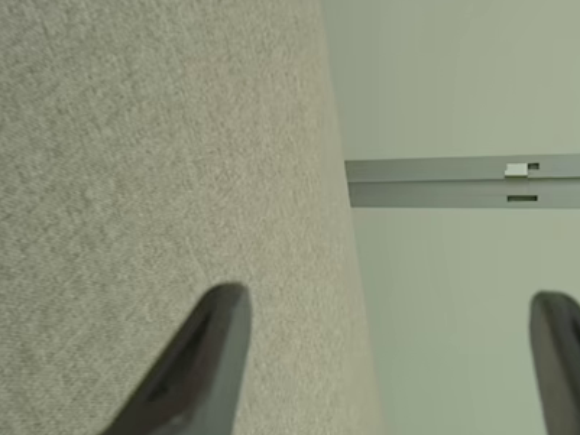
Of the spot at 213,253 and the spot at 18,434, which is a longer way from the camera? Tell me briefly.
The spot at 213,253, it's more distant.
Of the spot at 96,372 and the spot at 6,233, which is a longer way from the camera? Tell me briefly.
The spot at 96,372, it's more distant.
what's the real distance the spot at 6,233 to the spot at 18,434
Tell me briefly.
It comes to 4.3 cm.
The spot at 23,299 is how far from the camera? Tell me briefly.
Around 15.6 cm.
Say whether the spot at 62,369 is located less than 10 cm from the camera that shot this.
no
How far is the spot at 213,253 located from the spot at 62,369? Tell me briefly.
Looks like 8.6 cm.
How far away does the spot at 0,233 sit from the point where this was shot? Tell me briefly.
Its depth is about 15.1 cm.
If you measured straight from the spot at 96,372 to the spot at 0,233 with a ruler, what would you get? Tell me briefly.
Approximately 4.7 cm.
